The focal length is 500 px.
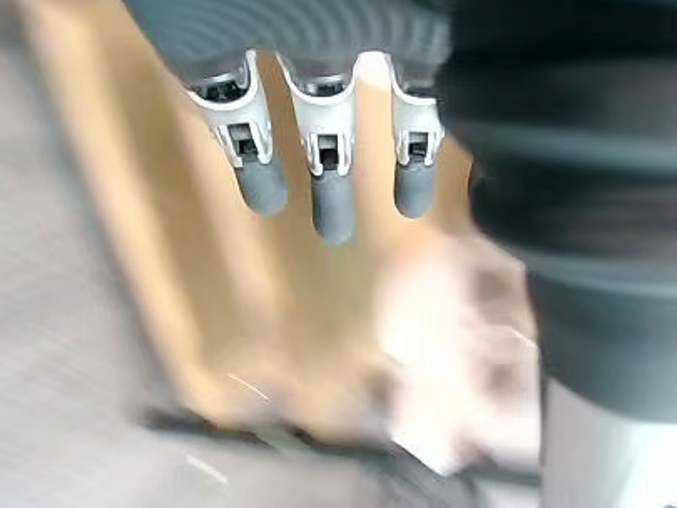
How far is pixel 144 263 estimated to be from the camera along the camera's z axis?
1.966 feet

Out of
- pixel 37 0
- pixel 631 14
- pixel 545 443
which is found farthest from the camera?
pixel 37 0

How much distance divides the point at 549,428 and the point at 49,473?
662mm

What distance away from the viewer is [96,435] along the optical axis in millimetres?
632

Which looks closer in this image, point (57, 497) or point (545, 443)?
point (545, 443)

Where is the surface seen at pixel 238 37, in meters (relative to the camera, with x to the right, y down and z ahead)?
(-0.015, -0.034, 0.084)

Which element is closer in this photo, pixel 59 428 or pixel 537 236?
pixel 537 236

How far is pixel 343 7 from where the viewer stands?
72 millimetres

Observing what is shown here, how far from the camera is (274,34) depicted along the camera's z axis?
0.082 meters

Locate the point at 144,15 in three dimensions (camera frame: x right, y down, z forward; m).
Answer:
(-0.030, -0.037, 0.086)

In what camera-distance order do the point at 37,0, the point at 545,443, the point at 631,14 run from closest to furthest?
the point at 631,14, the point at 545,443, the point at 37,0

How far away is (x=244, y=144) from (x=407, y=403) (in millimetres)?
286

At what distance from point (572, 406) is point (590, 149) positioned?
0.041 metres

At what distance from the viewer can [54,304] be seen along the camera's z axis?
0.609 meters

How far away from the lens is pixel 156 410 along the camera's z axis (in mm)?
699

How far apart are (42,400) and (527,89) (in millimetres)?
670

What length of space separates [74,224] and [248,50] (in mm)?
623

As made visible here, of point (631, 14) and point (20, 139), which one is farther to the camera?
point (20, 139)

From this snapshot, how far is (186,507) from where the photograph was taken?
728mm

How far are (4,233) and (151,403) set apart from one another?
10.93 inches

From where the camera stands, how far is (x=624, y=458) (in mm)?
72

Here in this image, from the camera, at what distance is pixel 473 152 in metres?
0.065

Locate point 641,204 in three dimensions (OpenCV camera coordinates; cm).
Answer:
(3.2, -0.5, 5.2)
